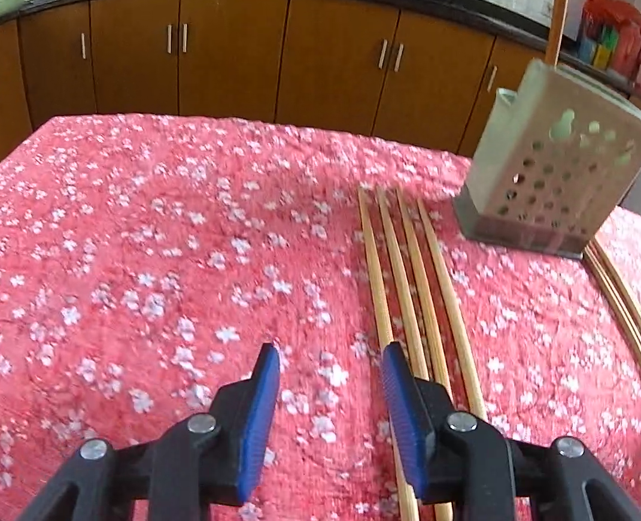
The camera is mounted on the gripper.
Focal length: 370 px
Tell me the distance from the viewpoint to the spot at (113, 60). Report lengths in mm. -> 1090
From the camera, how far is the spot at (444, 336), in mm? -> 197
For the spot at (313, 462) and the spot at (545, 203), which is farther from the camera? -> spot at (545, 203)
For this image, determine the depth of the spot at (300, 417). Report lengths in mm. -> 153
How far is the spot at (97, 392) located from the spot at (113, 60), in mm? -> 1432
